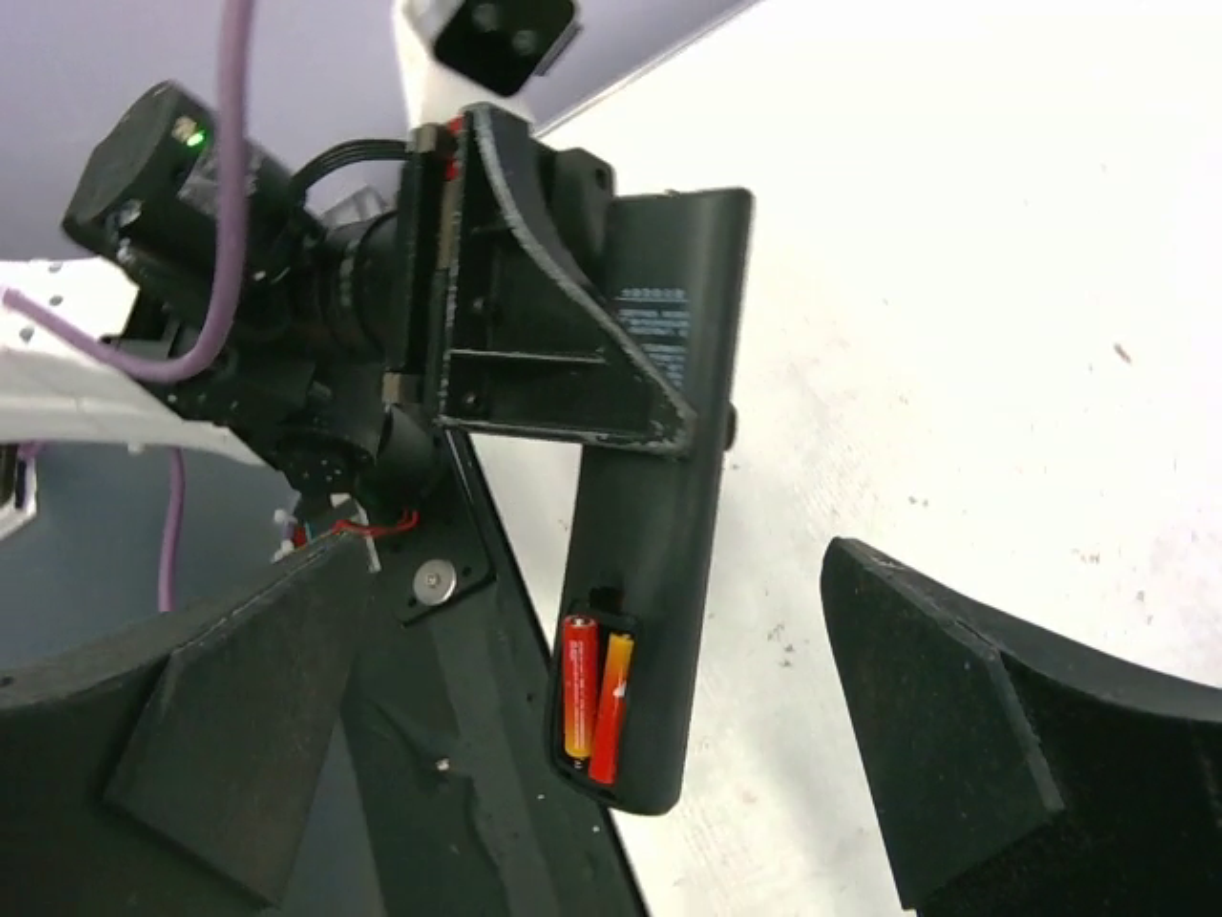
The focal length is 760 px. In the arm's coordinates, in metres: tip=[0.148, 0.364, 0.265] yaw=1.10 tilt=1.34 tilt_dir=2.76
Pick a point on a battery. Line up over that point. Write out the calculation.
Battery: at (579, 631)
Going straight down, the gripper lands at: (691, 637)
Offset right in the picture ≈ -0.030 m
Offset up in the picture ≈ 0.002 m
Picture right, in the arm's axes = (cos(yaw), sin(yaw)) = (cos(1.10), sin(1.10)) = (0.454, 0.891)
Picture up, in the arm's axes = (-sin(yaw), cos(yaw)) = (-0.891, 0.454)
Move = offset right × picture right + offset up × picture up = -0.030 × (0.454, 0.891) + 0.002 × (-0.891, 0.454) = (-0.015, -0.026) m
Target = tip + move = (0.148, 0.364) + (-0.015, -0.026) = (0.133, 0.338) m
Length of the move = √((-0.015)² + (-0.026)²) = 0.030 m
Already lined up (within 0.02 m)? 0.030 ≥ 0.02, so no
